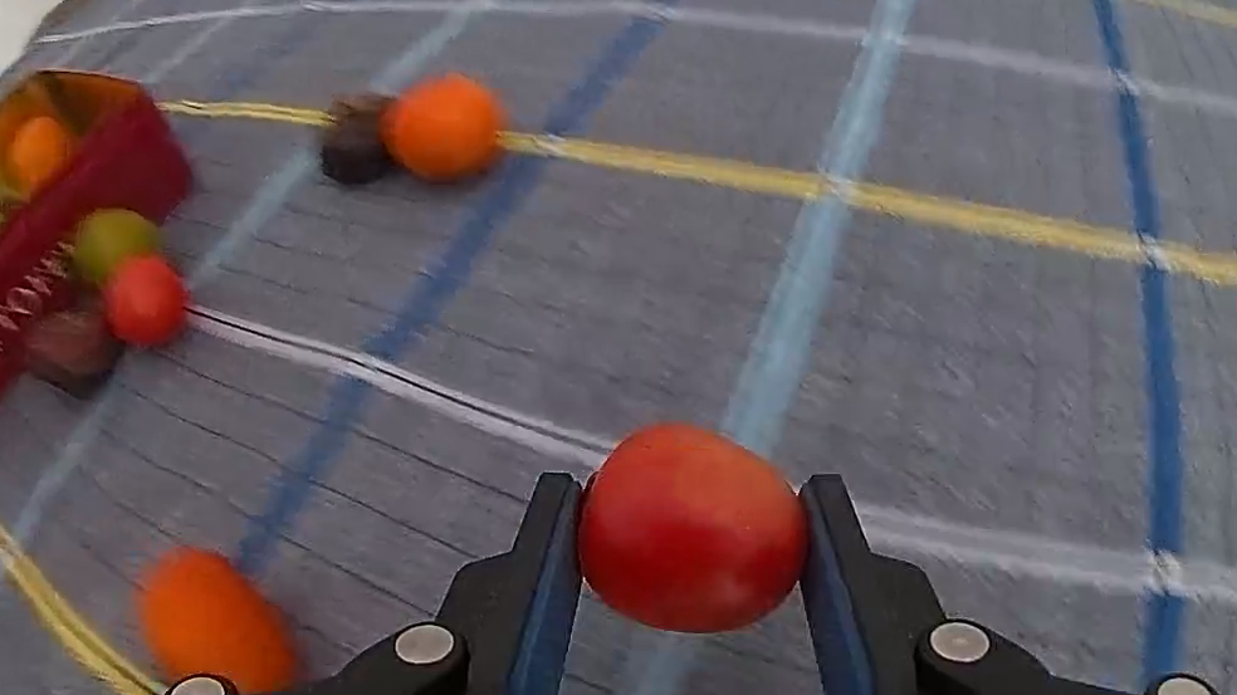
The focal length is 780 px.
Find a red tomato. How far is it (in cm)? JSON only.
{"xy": [690, 536], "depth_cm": 9.6}
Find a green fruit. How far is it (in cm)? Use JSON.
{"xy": [111, 235], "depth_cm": 22.3}
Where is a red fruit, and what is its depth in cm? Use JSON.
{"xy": [145, 298], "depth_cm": 20.8}
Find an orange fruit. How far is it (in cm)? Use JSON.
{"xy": [208, 621], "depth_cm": 12.2}
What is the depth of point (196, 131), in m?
0.322
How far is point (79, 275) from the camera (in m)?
0.240
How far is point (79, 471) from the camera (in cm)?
18.7
